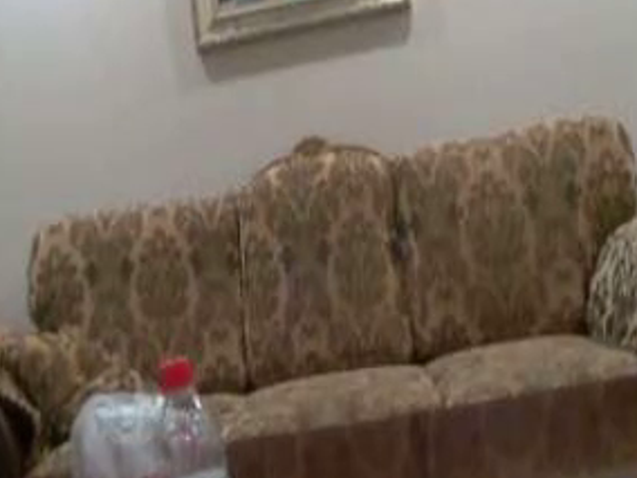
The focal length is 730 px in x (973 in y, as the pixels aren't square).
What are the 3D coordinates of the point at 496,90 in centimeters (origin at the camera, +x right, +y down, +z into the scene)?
(65.2, -40.9, 275.1)

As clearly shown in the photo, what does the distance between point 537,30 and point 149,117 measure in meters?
1.475

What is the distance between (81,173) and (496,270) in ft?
5.200

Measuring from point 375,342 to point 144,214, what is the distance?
33.81 inches

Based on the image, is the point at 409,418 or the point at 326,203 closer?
the point at 409,418

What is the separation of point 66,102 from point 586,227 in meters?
1.929

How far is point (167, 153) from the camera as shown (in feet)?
9.195

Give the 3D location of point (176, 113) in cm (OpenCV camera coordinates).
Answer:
(-55.5, -36.2, 280.0)

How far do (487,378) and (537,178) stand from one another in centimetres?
70.6

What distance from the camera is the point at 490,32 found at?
2.749m

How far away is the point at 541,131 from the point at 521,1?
1.606 feet

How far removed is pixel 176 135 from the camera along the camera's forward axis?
280.1cm

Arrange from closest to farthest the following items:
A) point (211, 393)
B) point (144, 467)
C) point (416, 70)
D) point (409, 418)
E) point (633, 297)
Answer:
point (144, 467)
point (409, 418)
point (633, 297)
point (211, 393)
point (416, 70)

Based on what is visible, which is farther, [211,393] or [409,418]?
[211,393]

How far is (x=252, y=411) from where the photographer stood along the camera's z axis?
1.969 meters

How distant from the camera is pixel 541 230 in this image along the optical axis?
2.366 metres

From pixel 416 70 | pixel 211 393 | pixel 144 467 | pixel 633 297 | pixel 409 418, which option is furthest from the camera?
pixel 416 70

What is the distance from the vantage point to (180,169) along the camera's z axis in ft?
9.191

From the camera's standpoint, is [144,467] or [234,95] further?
[234,95]

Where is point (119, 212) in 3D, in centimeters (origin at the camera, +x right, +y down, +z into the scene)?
(-70.3, -7.0, 253.3)

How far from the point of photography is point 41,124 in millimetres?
2819

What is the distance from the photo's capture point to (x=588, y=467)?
95.7 centimetres

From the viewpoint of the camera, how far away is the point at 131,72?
9.201 feet
